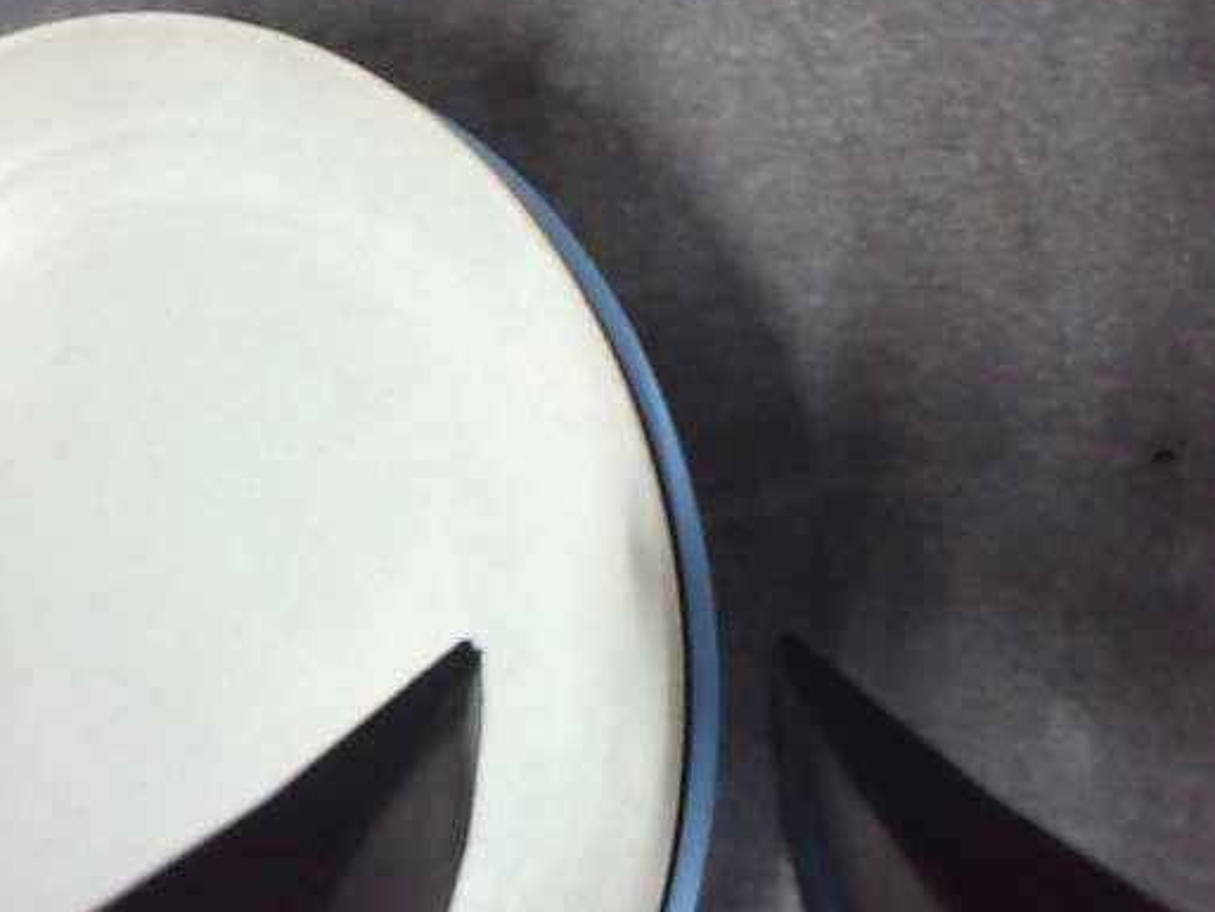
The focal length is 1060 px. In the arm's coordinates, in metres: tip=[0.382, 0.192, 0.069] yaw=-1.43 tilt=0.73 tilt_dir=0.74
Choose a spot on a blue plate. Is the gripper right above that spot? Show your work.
Blue plate: pixel (702, 636)
Where the gripper would land: (663, 674)
Gap right in the image ≈ 0.005 m
Gap up in the image ≈ 0.004 m
Image right, in the arm's axes = (cos(yaw), sin(yaw)) = (cos(-1.43), sin(-1.43)) = (0.140, -0.990)
Image up, in the arm's axes = (-sin(yaw), cos(yaw)) = (0.990, 0.140)
Move = gap right · image right + gap up · image up = 0.005 · (0.140, -0.990) + 0.004 · (0.990, 0.140) = (0.005, -0.004) m
Target = tip + move = (0.382, 0.192) + (0.005, -0.004) = (0.387, 0.188) m
Length of the move = √(0.005² + (-0.004)²) = 0.006 m
Lined up (within 0.02 m)? 0.006 < 0.02, so yes
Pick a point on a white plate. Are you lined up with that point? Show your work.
White plate: pixel (202, 496)
Where the gripper would land: (663, 674)
Gap right in the image ≈ -0.090 m
Gap up in the image ≈ 0.028 m
Image right, in the arm's axes = (cos(yaw), sin(yaw)) = (cos(-1.43), sin(-1.43)) = (0.140, -0.990)
Image up, in the arm's axes = (-sin(yaw), cos(yaw)) = (0.990, 0.140)
Move = gap right · image right + gap up · image up = -0.090 · (0.140, -0.990) + 0.028 · (0.990, 0.140) = (0.015, 0.093) m
Target = tip + move = (0.382, 0.192) + (0.015, 0.093) = (0.397, 0.285) m
Length of the move = √(0.015² + 0.093²) = 0.094 m
Lined up (within 0.02 m)? 0.094 ≥ 0.02, so no
